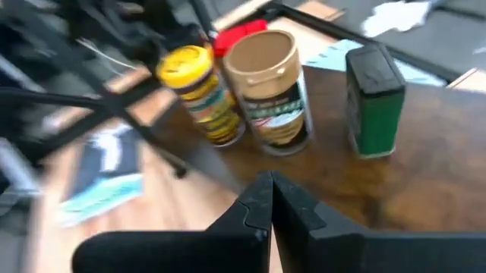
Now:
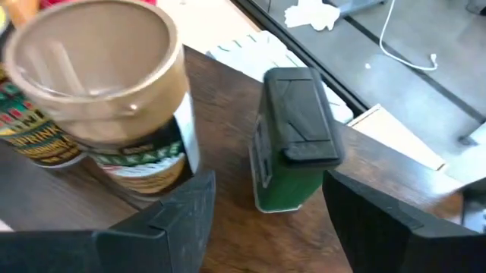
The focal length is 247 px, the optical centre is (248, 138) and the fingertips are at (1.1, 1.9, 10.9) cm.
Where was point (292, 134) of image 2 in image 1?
[368, 82]
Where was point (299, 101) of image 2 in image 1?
[371, 62]
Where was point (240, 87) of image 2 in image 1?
[331, 78]
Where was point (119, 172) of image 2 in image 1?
[270, 123]
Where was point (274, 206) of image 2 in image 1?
[369, 147]
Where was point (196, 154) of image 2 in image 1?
[310, 125]
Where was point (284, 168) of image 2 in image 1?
[366, 101]
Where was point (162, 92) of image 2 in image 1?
[292, 65]
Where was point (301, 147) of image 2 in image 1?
[374, 86]
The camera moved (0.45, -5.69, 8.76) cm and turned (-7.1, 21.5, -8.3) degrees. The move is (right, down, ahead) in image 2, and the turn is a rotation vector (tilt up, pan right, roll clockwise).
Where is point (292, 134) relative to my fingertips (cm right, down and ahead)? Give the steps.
In image 1: (368, 82)
Lens distortion: small
With the camera's turn undone = (368, 82) rotated by (7.1, -21.5, 8.3) degrees = (277, 67)
Parallax in y = 67 − 134 = -67 px
Pixels from centre = 67 − 138 = -71 px
Depth = (focal length × move down − pixels from centre × move ahead) ÷ parallax = (247 × (-5.69) − (-71) × 8.76) ÷ (-67) = (-1405.43 − (-621.96)) ÷ (-67) = -783.47 ÷ (-67) = 11.7 cm
Right of the camera = (x − centre x) × depth ÷ focal length = (292 − 248) × 11.7 ÷ 247 = 2.1 cm
Down from the camera = (y − centre y) × depth ÷ focal length = (134 − 138) × 11.7 ÷ 247 = -0.2 cm
Offset = (right, down, depth) − fingertips = (2.1, -0.2, 11.7) − (1.1, 1.9, 10.9) = (1.0, -2.1, 0.8) cm
Between the fingers? no
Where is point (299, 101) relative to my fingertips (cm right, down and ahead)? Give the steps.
In image 1: (371, 62)
Lens distortion: small
With the camera's turn undone = (371, 62) rotated by (7.1, -21.5, 8.3) degrees = (283, 49)
Parallax in y = 49 − 101 = -52 px
Pixels from centre = 49 − 138 = -89 px
Depth = (focal length × move down − pixels from centre × move ahead) ÷ parallax = (247 × (-5.69) − (-89) × 8.76) ÷ (-52) = (-1405.43 − (-779.64)) ÷ (-52) = -625.79 ÷ (-52) = 12.0 cm
Right of the camera = (x − centre x) × depth ÷ focal length = (299 − 248) × 12.0 ÷ 247 = 2.5 cm
Down from the camera = (y − centre y) × depth ÷ focal length = (101 − 138) × 12.0 ÷ 247 = -1.8 cm
Offset = (right, down, depth) − fingertips = (2.5, -1.8, 12.0) − (1.1, 1.9, 10.9) = (1.4, -3.7, 1.1) cm
Between the fingers? no
